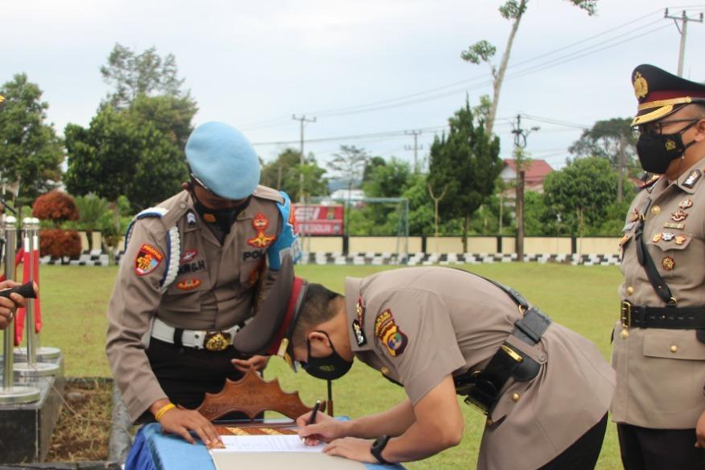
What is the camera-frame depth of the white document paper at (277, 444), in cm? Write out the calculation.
Edges: (224, 446), (321, 446)
Actual size parallel to the image plane ≈ 30.2 cm
Size in the image = 321 − 224 = 97 px
Focal length ≈ 840 px
Depth = focal length × actual size ÷ size in the image = 840 × 30.2 ÷ 97 = 261.5 cm
